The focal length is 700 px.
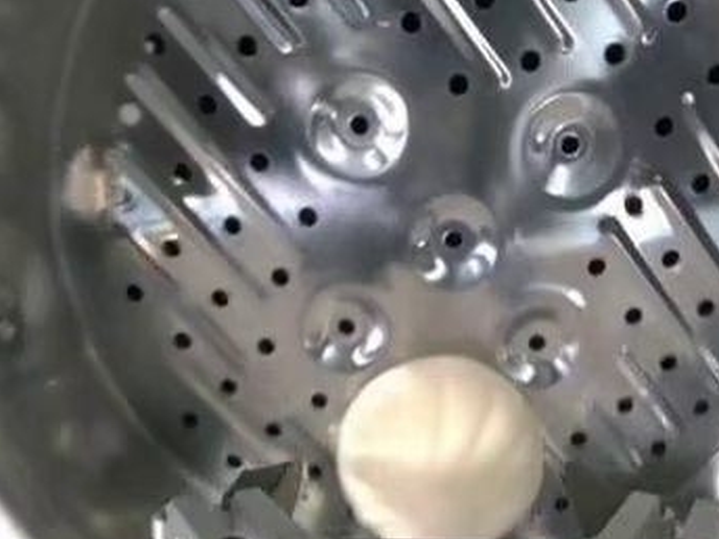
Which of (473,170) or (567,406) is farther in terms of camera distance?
(567,406)

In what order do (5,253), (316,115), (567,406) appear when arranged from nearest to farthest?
(5,253) < (316,115) < (567,406)

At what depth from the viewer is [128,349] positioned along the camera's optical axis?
0.27 meters

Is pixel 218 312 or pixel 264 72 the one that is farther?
pixel 218 312

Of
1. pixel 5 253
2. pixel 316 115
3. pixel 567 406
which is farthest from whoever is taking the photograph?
pixel 567 406

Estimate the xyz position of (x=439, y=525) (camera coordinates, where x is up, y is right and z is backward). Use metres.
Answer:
(-0.095, 0.030, -0.249)

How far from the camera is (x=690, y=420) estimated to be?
0.843 feet

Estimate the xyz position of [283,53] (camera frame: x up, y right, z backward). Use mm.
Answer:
(71, -25, -236)

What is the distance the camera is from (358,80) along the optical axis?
0.775 feet

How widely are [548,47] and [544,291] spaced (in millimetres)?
84

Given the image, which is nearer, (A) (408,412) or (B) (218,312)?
(A) (408,412)

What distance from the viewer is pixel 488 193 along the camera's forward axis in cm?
24.3

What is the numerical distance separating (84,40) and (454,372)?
164mm

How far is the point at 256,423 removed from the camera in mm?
275

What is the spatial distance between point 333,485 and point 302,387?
46 millimetres

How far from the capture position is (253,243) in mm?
256

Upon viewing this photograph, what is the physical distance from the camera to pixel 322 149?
244 millimetres

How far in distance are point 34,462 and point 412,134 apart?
0.16 m

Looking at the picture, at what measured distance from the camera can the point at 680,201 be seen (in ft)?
0.78

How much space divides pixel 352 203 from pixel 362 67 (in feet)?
0.15

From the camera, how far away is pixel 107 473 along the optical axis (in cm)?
23.9

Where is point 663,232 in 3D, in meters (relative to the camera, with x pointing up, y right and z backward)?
(0.013, 0.108, -0.240)
